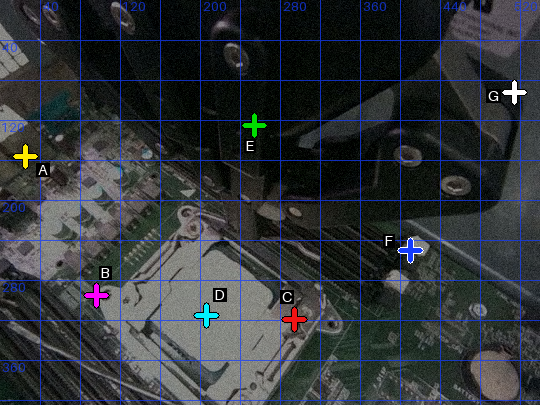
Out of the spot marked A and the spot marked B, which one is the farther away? the spot marked A
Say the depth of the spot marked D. ~15.1 cm
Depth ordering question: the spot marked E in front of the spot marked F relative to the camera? yes
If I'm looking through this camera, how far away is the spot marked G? ~7.9 cm
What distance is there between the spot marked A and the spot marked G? ~22.6 cm
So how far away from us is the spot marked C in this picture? ~15.3 cm
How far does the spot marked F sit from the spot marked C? ~6.4 cm
